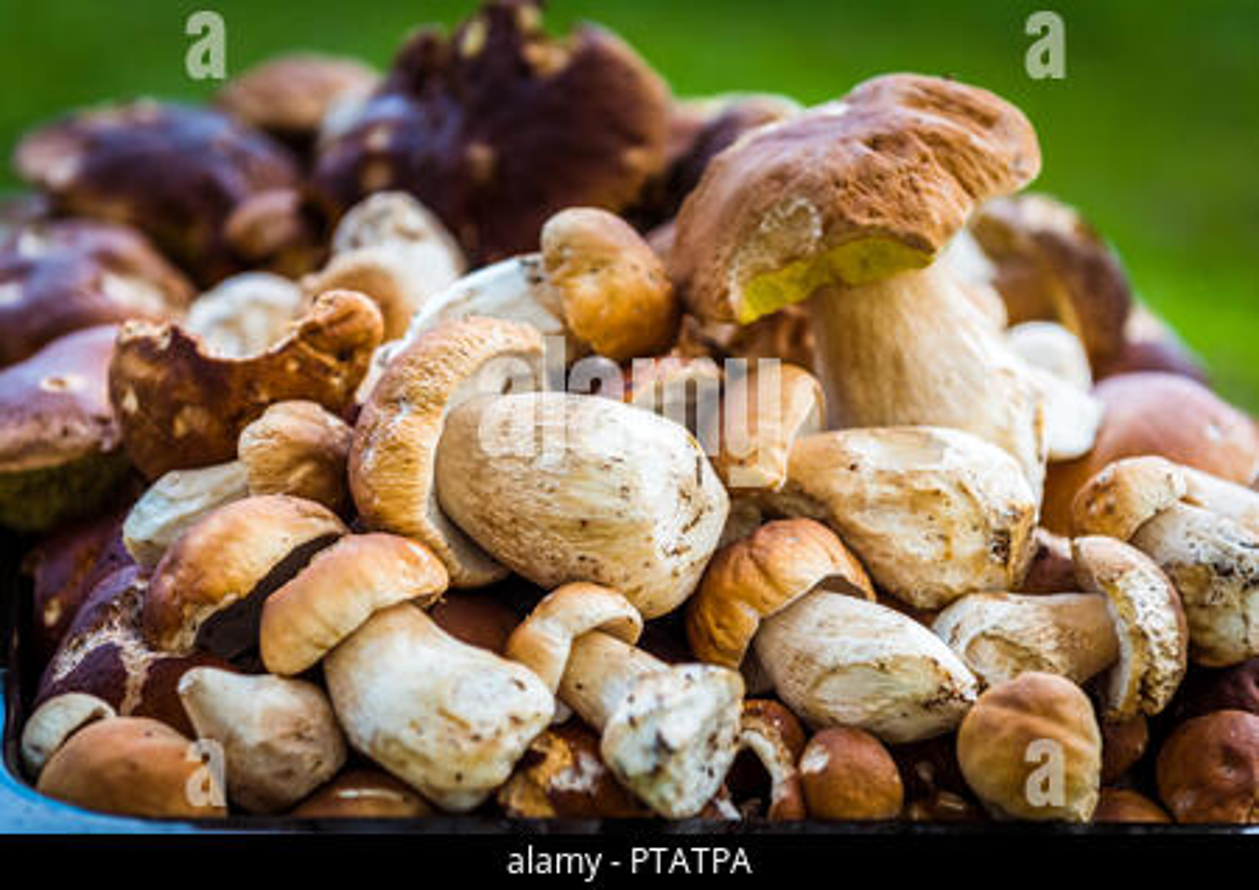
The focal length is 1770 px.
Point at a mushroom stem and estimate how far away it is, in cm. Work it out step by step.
Location: (924, 362)
Endpoints: (809, 300), (1042, 426)
Apparent size = √((1042 − 809)² + (426 − 300)²) = 265 px
Actual size ≈ 7.5 cm
Depth = focal length × actual size ÷ apparent size = 1770 × 7.5 ÷ 265 = 50.1 cm
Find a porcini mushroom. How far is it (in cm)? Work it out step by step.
Location: (874, 253)
Endpoints: (781, 121), (1039, 488)
Apparent size = √((1039 − 781)² + (488 − 121)²) = 449 px
Actual size ≈ 12.1 cm
Depth = focal length × actual size ÷ apparent size = 1770 × 12.1 ÷ 449 = 47.7 cm
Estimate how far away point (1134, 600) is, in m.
0.446
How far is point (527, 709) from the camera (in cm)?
41.6
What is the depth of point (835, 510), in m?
0.469
